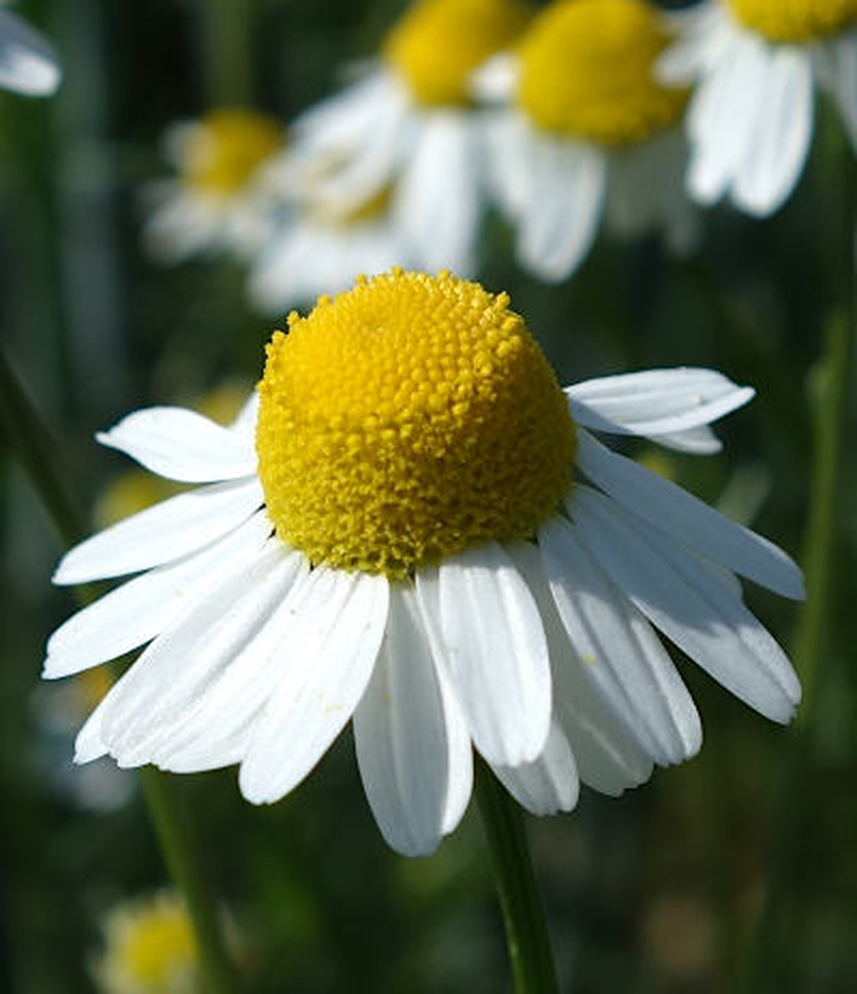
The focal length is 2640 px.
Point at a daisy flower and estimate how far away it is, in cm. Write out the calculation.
Position in the image: (425, 573)
Edge pixels: (58, 579), (778, 553)
Span in pixels = √((778 - 58)² + (579 - 553)²) = 720 px
True span ≈ 2.0 cm
Depth = focal length × true span / span in pixels = 2640 × 2.0 / 720 = 7.3 cm
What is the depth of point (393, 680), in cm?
7.2
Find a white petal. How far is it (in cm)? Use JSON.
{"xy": [408, 735], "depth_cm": 7.1}
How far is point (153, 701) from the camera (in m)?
0.073
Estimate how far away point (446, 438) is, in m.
0.074
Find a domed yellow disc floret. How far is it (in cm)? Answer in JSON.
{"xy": [410, 425], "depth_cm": 7.4}
